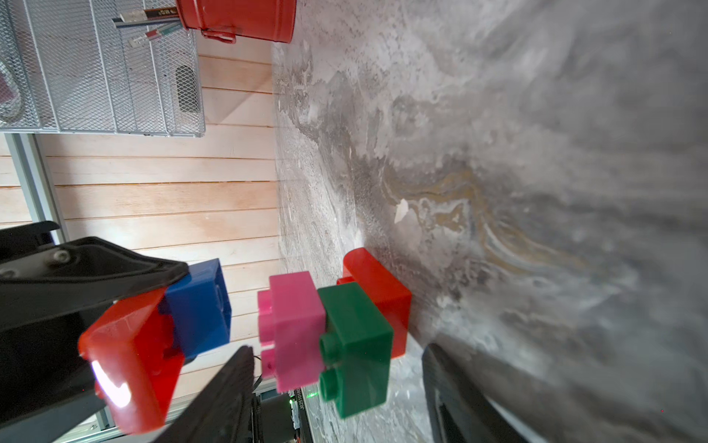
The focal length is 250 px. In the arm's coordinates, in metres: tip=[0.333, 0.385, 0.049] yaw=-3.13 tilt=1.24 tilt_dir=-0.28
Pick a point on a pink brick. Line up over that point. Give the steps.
Pink brick: pixel (291, 311)
Spot straight below the gripper: (405, 343)
Gap right in the picture: about -0.005 m
Gap up in the picture: about 0.019 m
Picture right, in the arm's axes = (cos(yaw), sin(yaw)) = (cos(-3.13), sin(-3.13)) = (-1.000, -0.012)
Picture up, in the arm's axes = (-sin(yaw), cos(yaw)) = (0.012, -1.000)
Move = gap right * picture right + gap up * picture up = -0.005 * (-1.000, -0.012) + 0.019 * (0.012, -1.000) = (0.005, -0.019) m
Goal = tip + move = (0.333, 0.385) + (0.005, -0.019) = (0.338, 0.366) m
Length of the move = sqrt(0.005^2 + (-0.019)^2) = 0.01965 m
Lined up already (within 0.02 m)? 0.01965 < 0.02, so yes
